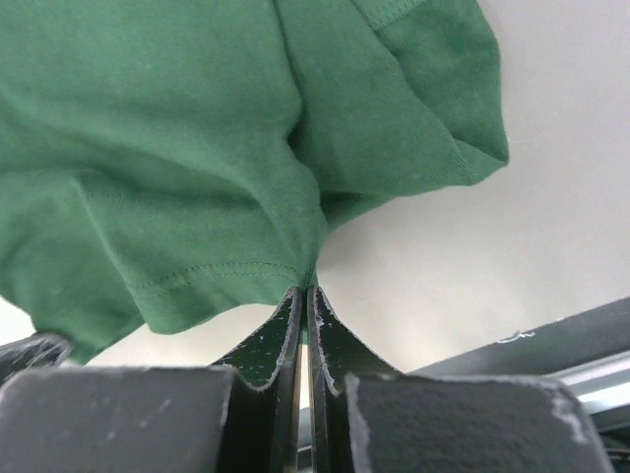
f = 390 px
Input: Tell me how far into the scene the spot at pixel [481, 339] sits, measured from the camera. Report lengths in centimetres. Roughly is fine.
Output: 18 cm
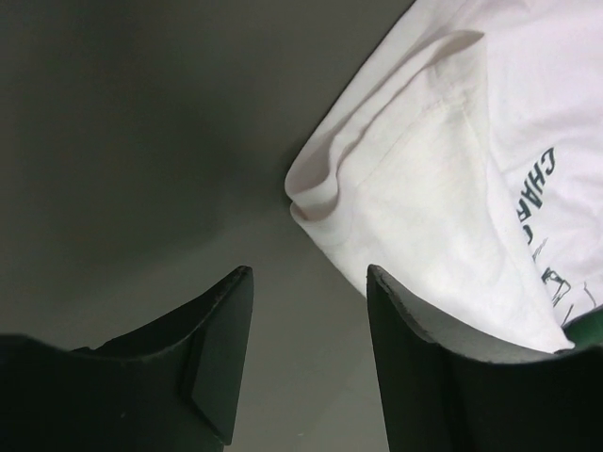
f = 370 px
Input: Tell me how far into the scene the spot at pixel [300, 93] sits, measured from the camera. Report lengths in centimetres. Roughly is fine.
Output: 17 cm
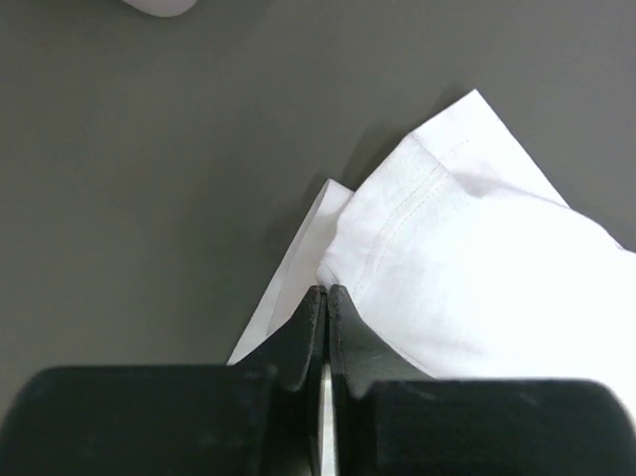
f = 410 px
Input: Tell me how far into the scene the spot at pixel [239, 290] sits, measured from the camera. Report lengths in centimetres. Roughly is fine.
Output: 18 cm
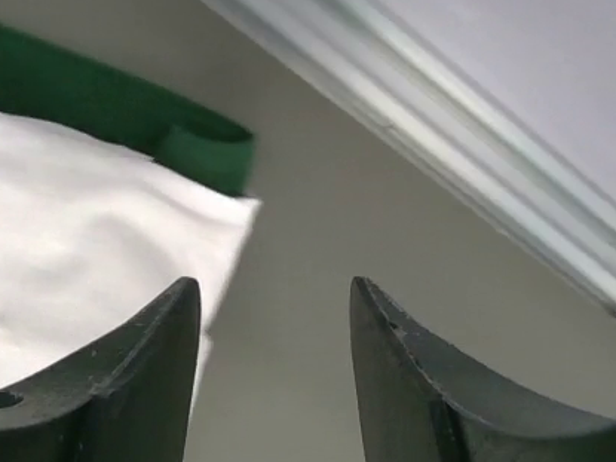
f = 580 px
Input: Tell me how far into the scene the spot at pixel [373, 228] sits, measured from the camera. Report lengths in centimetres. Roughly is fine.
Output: 27 cm
